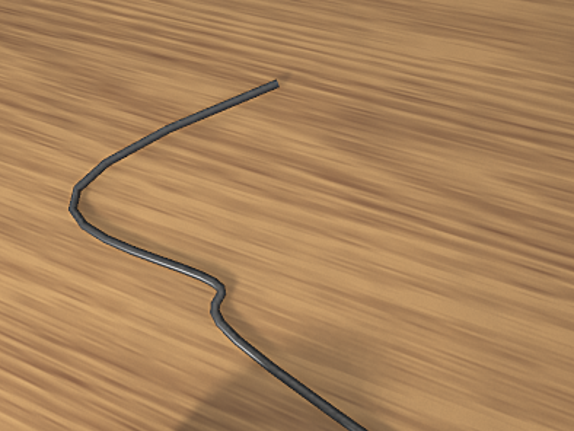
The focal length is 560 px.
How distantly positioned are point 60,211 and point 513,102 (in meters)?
0.25

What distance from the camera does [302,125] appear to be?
0.993 ft

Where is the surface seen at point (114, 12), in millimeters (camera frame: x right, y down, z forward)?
(-110, -130, 353)

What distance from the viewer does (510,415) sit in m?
0.24

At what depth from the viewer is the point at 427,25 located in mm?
314

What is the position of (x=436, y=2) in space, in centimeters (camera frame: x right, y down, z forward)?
(8.5, -12.1, 31.9)

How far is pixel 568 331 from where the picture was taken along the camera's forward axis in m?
0.25

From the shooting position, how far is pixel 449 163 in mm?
283

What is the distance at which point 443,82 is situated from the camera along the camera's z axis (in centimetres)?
30.0

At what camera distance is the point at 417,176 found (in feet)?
0.93

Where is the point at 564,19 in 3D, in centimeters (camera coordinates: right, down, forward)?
(14.8, -10.5, 30.3)

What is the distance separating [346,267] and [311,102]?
3.76 inches

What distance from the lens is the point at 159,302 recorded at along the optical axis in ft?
0.91

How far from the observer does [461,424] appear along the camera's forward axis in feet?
0.79
